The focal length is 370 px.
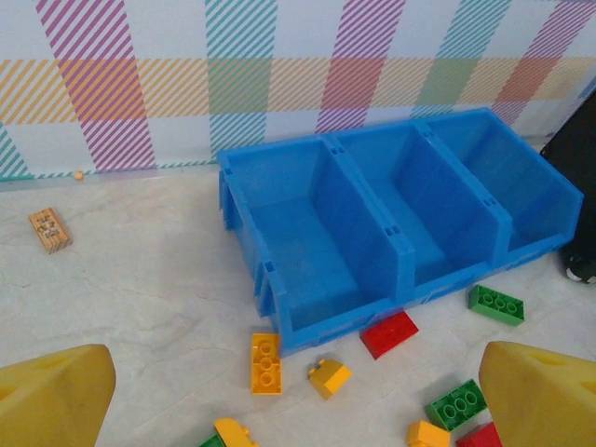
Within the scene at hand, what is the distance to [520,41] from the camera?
589 millimetres

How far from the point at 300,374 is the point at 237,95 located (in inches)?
15.12

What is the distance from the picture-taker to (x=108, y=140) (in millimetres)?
525

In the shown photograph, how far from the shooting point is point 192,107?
0.522 metres

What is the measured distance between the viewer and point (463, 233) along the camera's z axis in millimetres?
488

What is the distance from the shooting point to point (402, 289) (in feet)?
1.337

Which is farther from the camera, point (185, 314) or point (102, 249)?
point (102, 249)

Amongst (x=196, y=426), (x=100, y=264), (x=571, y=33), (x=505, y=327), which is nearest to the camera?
(x=196, y=426)

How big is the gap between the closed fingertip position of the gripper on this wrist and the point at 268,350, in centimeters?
32.8

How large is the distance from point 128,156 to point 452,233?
0.488m

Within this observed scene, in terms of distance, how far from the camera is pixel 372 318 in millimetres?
420

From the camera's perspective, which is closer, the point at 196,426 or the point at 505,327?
the point at 196,426

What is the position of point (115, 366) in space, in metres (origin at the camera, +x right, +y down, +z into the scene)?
(-0.188, 0.151, 0.386)

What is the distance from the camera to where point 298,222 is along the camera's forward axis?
53.4 cm

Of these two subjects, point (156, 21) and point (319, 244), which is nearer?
point (156, 21)

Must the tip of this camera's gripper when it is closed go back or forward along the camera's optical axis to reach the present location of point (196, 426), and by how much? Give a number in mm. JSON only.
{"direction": "forward", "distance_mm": 270}

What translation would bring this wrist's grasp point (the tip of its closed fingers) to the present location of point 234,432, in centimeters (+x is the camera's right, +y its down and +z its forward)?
(-5.5, 15.8, 24.5)

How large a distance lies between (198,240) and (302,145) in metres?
0.189

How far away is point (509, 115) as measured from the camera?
0.727 m

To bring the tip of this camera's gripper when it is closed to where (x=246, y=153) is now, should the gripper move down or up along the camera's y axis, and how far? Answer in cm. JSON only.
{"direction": "up", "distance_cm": 12.4}

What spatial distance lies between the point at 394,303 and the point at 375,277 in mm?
38

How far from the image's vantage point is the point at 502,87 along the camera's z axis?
0.658 m

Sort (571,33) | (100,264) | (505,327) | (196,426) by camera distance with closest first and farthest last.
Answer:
(196,426) → (100,264) → (505,327) → (571,33)

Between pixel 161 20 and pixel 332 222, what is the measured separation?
325 millimetres

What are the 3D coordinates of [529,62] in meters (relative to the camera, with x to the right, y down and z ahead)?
(0.413, -0.282, 0.631)

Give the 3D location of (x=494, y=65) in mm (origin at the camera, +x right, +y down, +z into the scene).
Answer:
(342, -270, 614)

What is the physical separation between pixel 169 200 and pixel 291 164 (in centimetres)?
18.5
